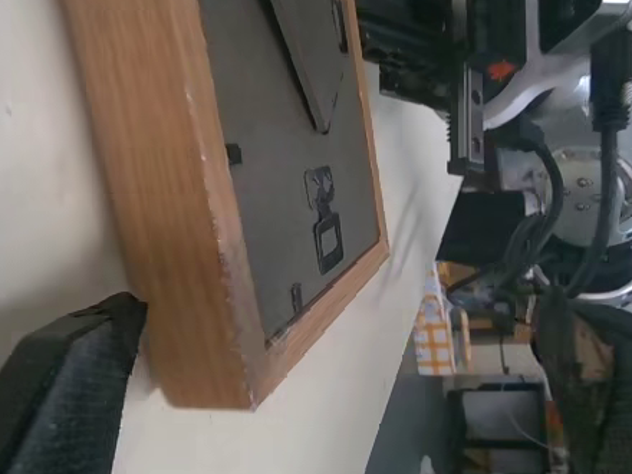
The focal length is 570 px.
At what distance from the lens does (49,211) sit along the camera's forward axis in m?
0.092

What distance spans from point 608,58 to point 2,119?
199 mm

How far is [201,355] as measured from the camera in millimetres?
102

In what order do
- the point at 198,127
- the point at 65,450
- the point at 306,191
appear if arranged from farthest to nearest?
the point at 306,191 → the point at 198,127 → the point at 65,450

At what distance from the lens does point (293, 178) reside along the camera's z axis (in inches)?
5.22

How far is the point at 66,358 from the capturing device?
67mm

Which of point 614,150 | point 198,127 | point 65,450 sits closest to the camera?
point 65,450

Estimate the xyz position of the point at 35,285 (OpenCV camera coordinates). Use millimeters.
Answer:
(-45, 8, 88)

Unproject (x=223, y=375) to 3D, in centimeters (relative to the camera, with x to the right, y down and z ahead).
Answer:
(-1.7, 2.5, 10.2)

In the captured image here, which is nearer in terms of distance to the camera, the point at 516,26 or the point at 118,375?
the point at 118,375

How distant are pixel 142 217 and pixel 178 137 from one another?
16mm

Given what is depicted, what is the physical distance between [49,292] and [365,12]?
176mm

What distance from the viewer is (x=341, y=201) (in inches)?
6.63

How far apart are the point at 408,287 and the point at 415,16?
155 millimetres

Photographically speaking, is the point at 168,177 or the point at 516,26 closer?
the point at 168,177

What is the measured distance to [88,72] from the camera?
0.095 meters

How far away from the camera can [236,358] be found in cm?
10.0

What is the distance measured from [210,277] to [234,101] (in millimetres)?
33

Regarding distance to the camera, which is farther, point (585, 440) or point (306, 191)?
point (306, 191)

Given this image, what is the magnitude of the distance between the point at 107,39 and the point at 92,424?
6.1 cm

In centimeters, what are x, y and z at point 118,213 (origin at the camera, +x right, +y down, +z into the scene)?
(-3.5, -0.4, 10.0)

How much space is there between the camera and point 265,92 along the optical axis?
120mm

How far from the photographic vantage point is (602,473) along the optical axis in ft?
0.265
